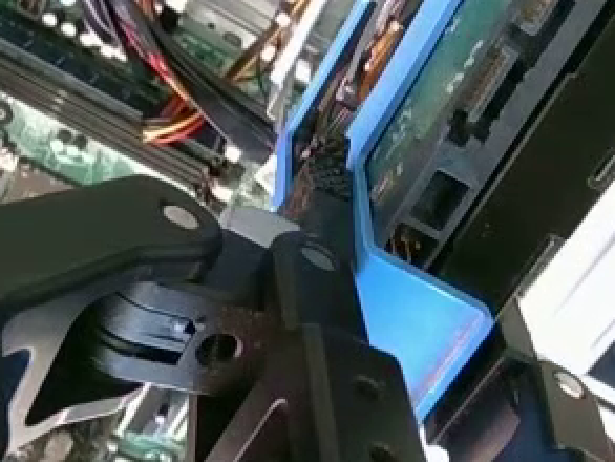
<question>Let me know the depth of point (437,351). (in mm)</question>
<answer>129 mm</answer>
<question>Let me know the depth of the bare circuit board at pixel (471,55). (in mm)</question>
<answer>126 mm</answer>
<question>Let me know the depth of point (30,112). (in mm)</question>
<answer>412 mm</answer>
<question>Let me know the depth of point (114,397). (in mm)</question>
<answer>105 mm</answer>
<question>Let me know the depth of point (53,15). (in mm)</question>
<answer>385 mm</answer>
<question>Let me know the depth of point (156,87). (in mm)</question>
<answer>398 mm</answer>
